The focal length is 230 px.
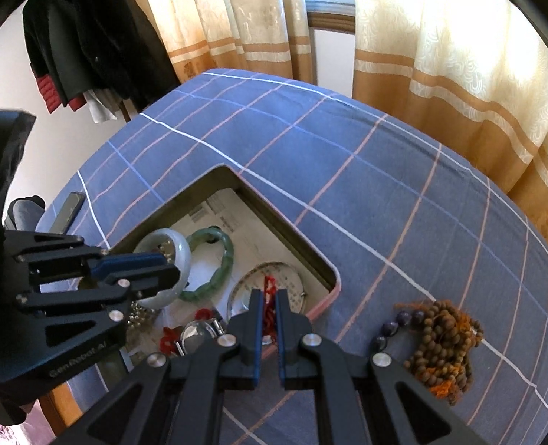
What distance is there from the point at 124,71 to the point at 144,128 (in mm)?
610

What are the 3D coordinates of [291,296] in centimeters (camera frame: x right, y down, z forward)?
(1.4, 5.9, 17.5)

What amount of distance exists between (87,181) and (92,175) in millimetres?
14

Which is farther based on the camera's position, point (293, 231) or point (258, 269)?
point (258, 269)

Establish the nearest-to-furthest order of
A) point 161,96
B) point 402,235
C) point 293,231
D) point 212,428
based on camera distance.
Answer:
point 212,428 < point 293,231 < point 402,235 < point 161,96

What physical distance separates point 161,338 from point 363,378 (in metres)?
0.169

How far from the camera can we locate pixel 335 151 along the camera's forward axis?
24.8 centimetres

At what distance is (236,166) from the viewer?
0.255 meters

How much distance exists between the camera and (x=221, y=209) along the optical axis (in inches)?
8.85

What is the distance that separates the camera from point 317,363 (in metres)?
0.063

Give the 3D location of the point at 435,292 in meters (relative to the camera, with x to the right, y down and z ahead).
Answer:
(0.144, 0.059, 0.157)

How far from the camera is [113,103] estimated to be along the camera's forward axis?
74.5cm

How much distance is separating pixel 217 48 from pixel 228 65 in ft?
0.308

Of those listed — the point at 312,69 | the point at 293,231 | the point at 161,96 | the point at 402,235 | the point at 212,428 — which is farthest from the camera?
the point at 161,96

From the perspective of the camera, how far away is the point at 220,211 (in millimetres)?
224

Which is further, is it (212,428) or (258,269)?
(258,269)

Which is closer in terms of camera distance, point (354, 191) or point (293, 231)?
point (293, 231)

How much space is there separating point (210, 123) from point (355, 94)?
477 mm

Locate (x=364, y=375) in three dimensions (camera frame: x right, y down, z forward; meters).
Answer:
(0.031, 0.050, 0.058)

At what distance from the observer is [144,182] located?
268mm

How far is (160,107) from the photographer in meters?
0.385

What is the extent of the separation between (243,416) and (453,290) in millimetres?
212

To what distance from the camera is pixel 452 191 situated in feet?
0.660
